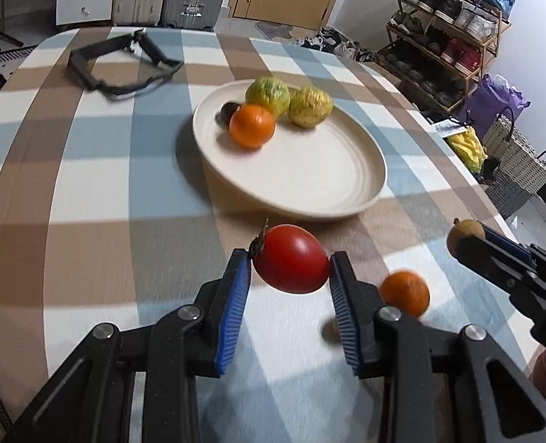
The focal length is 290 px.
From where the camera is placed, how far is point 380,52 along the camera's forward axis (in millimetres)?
1913

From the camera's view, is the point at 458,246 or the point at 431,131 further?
the point at 431,131

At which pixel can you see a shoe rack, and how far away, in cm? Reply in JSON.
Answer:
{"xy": [453, 29], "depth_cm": 134.3}

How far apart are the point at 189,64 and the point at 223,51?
0.104 meters

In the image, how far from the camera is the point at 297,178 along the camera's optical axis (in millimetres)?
325

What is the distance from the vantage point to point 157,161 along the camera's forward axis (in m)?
0.286

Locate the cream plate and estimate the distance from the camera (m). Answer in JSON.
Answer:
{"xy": [326, 189], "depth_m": 0.327}

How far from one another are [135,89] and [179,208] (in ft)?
0.637

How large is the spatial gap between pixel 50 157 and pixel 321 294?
0.310m

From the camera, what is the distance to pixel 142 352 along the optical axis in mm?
70

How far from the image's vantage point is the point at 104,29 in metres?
0.434

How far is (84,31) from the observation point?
41.3 centimetres

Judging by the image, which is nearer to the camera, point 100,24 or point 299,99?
point 299,99

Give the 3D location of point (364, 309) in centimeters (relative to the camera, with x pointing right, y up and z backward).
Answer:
(2.7, -2.7, -8.3)

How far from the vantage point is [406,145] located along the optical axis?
46.9cm

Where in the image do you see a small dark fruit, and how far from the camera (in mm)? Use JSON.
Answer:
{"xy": [229, 112], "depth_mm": 332}

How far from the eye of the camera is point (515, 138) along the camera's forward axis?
92.7cm

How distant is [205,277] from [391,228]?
0.728 ft

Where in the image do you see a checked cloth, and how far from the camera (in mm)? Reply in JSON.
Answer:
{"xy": [85, 170], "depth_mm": 248}

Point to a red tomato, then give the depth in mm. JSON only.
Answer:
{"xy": [291, 258], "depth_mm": 119}

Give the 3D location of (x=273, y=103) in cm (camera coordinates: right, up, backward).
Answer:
(-0.1, 14.1, -33.0)

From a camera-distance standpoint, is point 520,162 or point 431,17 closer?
point 520,162
